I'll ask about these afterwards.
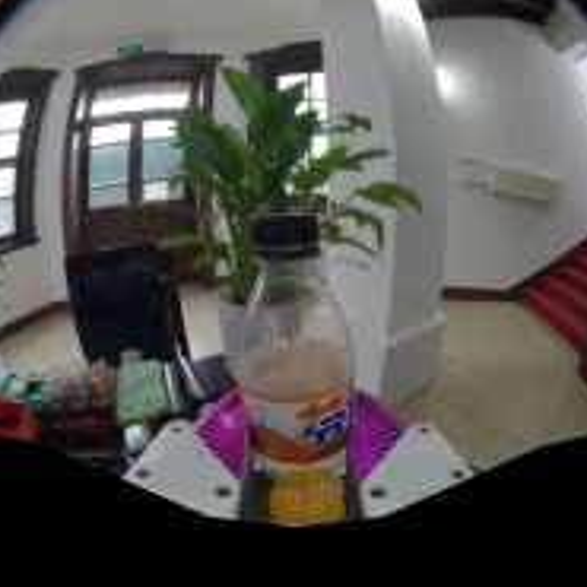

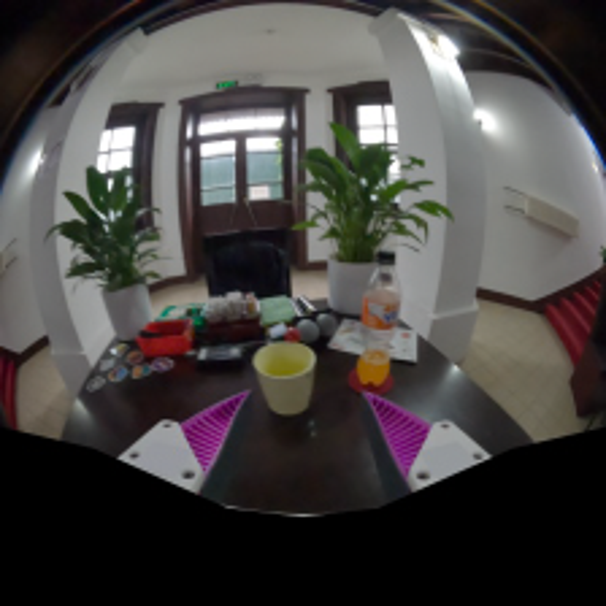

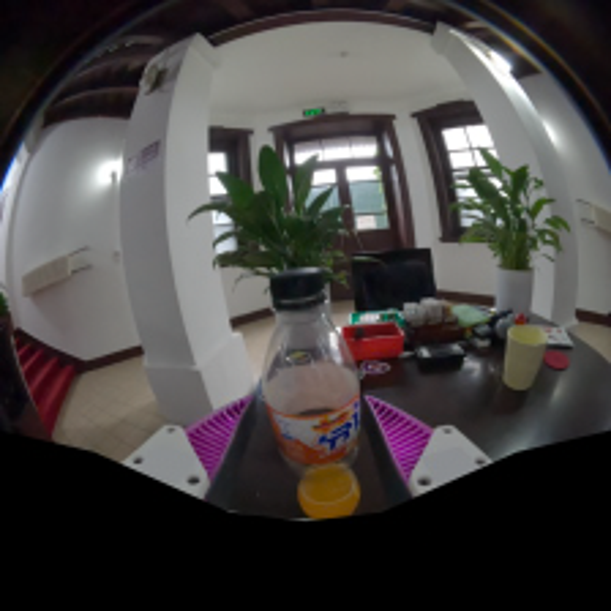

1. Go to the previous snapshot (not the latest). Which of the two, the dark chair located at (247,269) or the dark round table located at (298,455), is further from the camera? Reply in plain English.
Looks like the dark chair.
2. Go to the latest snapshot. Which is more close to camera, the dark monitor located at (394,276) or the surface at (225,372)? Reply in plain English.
Looks like the dark monitor located at (394,276).
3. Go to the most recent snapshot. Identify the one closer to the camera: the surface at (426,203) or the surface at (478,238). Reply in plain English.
That would be the surface at (478,238).
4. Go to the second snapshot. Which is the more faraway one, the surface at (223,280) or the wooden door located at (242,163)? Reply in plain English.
I'd go with the wooden door located at (242,163).
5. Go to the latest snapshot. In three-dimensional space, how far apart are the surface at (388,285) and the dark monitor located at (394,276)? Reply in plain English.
I'd say 0.05 meters.
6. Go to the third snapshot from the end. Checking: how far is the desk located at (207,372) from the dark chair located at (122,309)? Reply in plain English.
Roughly 0.45 meters in a straight line.
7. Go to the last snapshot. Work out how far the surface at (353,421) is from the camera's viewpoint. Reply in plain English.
It's about 0.14 meters away.
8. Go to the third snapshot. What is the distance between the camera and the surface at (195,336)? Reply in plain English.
Approximately 1.20 meters.
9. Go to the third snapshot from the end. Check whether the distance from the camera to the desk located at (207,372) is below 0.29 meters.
No.
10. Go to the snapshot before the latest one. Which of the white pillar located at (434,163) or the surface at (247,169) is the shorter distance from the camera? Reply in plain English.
Pretty sure it's the white pillar located at (434,163).
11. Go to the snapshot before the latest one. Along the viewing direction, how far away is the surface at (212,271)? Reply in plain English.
Around 1.12 meters.
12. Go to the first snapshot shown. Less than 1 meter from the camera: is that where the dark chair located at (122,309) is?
Yes.
